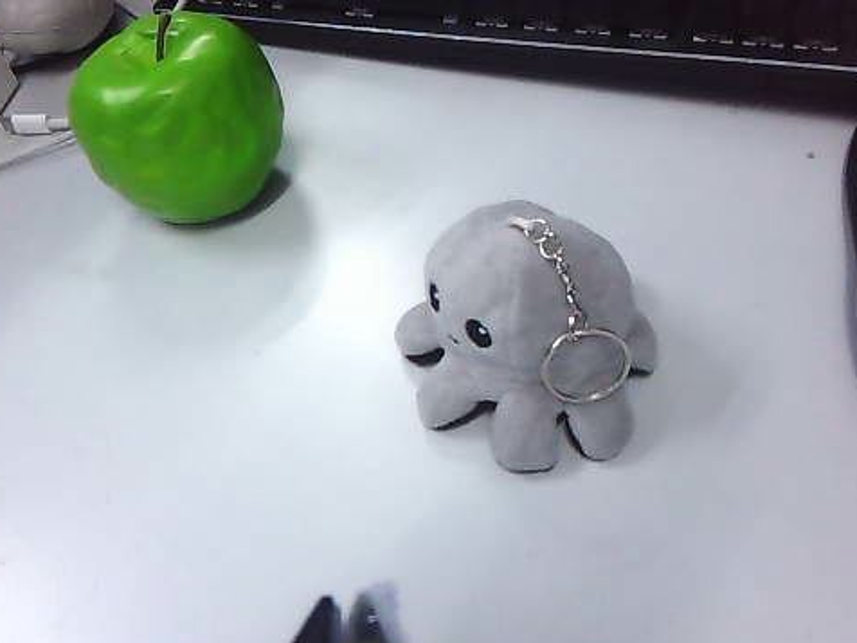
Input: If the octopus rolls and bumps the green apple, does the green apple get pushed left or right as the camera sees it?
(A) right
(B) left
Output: (B)
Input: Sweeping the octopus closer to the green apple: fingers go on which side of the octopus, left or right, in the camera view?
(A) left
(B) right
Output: (B)
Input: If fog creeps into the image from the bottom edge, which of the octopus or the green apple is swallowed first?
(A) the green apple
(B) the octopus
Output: (B)
